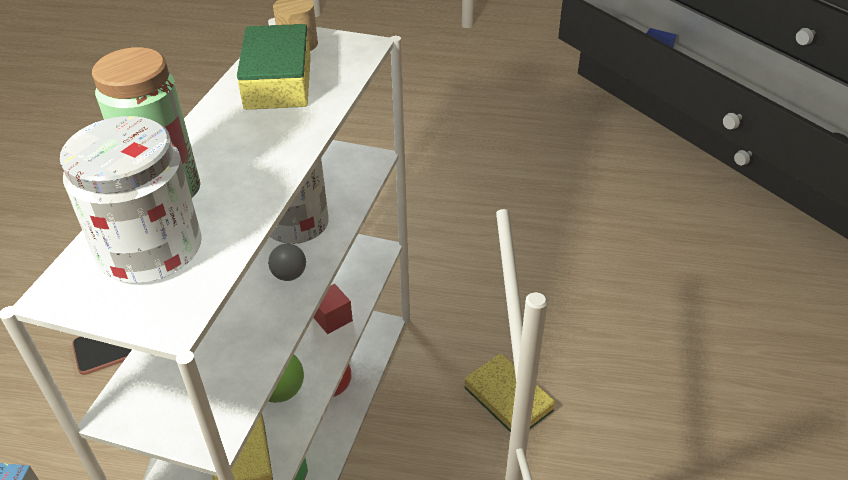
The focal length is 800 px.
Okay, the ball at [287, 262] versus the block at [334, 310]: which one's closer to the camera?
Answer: the ball
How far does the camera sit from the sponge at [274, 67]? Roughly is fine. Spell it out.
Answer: seven hundred eighty-eight millimetres
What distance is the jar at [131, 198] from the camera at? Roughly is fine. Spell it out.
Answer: five hundred seventy millimetres
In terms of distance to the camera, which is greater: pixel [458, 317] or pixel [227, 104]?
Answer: pixel [458, 317]
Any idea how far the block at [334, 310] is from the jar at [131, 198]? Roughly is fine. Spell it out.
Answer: four hundred forty-six millimetres
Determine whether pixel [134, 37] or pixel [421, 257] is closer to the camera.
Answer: pixel [421, 257]
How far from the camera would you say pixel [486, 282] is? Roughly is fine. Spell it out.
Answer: one thousand three hundred three millimetres
